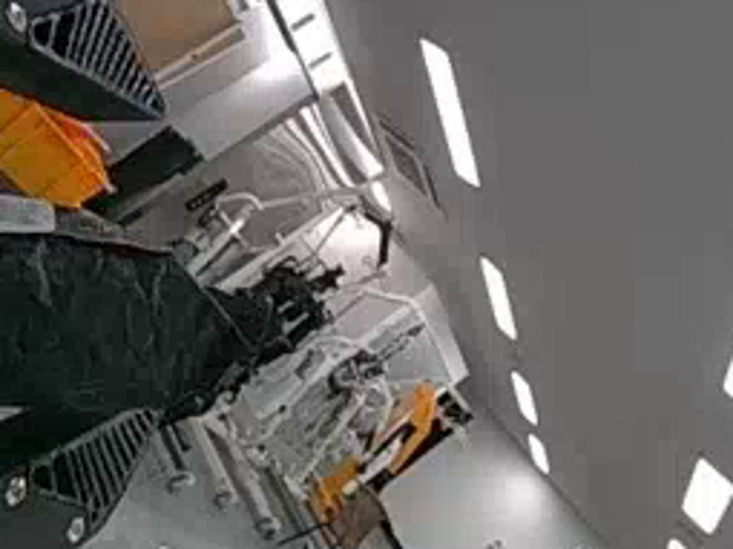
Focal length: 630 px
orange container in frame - Yes
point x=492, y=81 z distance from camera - 3.63 meters
